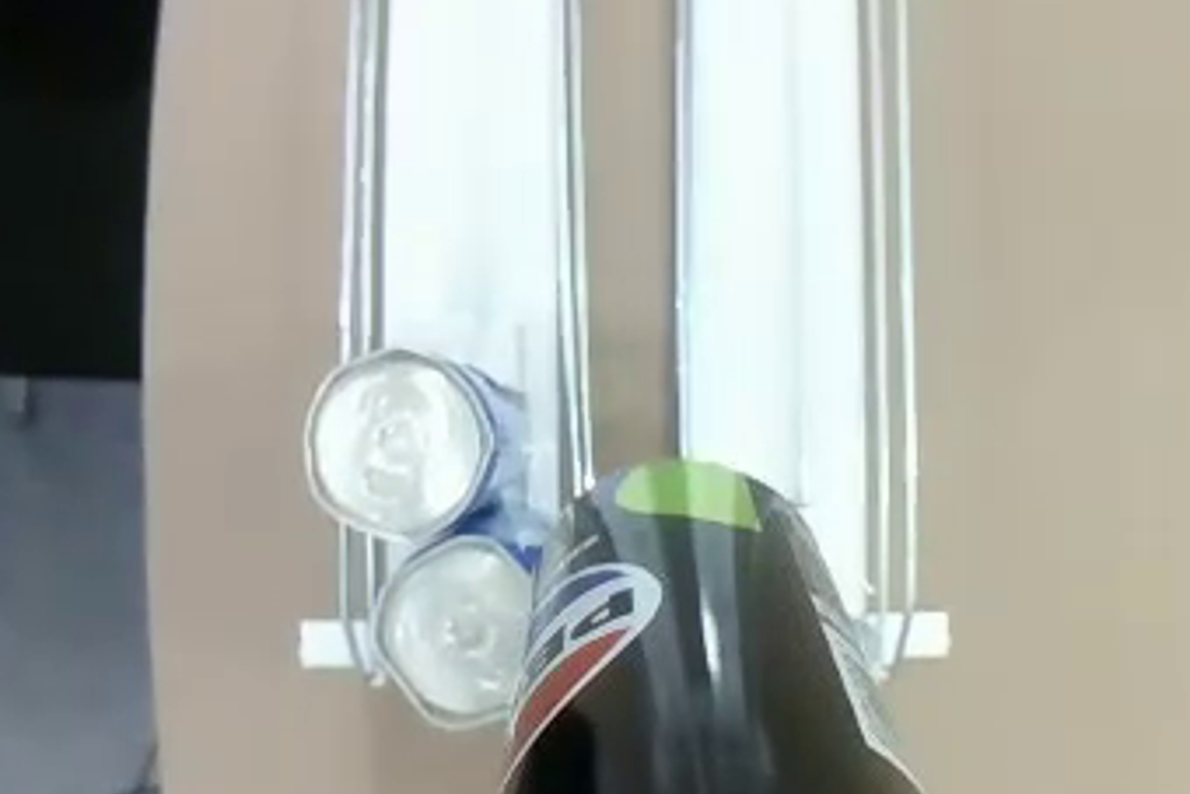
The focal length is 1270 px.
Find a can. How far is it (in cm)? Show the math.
Location: (411, 431)
Endpoints: (414, 351), (414, 536)
Span in the image = 536 - 351 = 185 px
Real span ≈ 5.0 cm
Depth = focal length · real span / span in the image = 1270 · 5.0 / 185 = 34.3 cm
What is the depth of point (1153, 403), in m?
0.49
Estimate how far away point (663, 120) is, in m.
0.47
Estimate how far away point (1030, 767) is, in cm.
49.5
